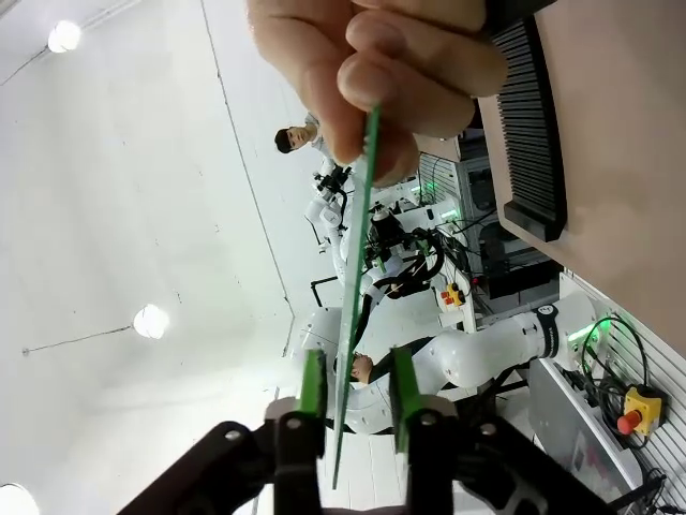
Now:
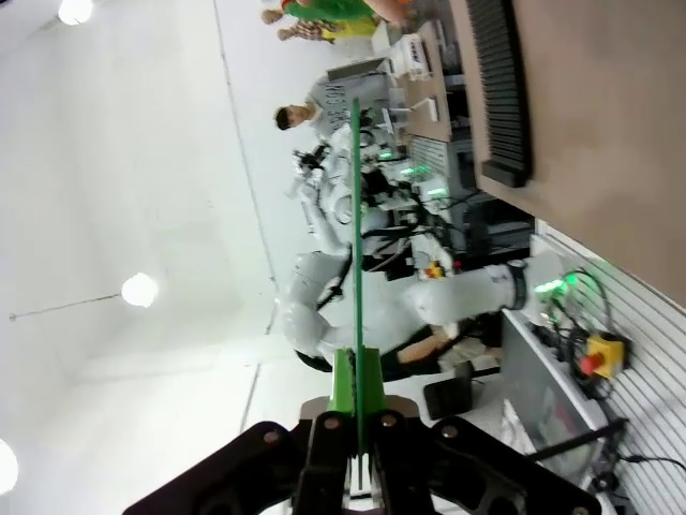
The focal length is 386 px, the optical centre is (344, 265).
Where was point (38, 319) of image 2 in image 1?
[50, 353]
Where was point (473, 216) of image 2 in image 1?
[487, 231]
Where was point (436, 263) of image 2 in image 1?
[454, 286]
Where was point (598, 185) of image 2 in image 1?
[650, 253]
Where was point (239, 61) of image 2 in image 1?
[235, 81]
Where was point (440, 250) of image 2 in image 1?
[457, 273]
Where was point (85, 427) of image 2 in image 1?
[104, 460]
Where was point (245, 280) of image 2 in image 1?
[258, 302]
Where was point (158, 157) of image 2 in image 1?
[160, 183]
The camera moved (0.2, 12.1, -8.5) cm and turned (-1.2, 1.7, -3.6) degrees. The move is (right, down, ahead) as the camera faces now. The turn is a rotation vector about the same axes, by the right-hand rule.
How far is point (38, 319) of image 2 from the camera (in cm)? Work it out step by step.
Match in image 1: (50, 353)
Lens distortion: too large to triangulate
Depth by eye ≈ 411.2 cm
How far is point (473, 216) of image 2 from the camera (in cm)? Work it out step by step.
Match in image 1: (487, 231)
Lens distortion: too large to triangulate
Depth by eye ≈ 201.5 cm
